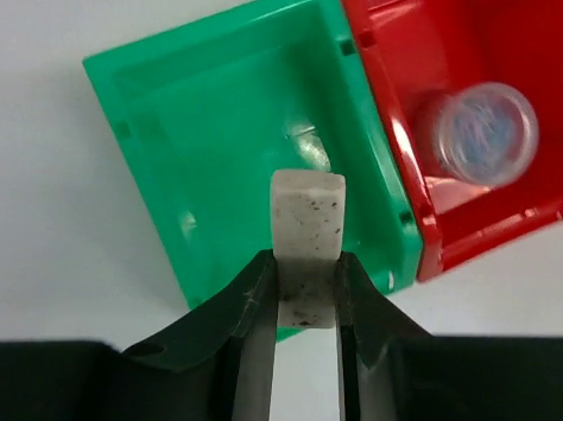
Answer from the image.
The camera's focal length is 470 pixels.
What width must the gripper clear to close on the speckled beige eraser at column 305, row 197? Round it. 2 cm
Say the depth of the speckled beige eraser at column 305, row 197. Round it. 12 cm
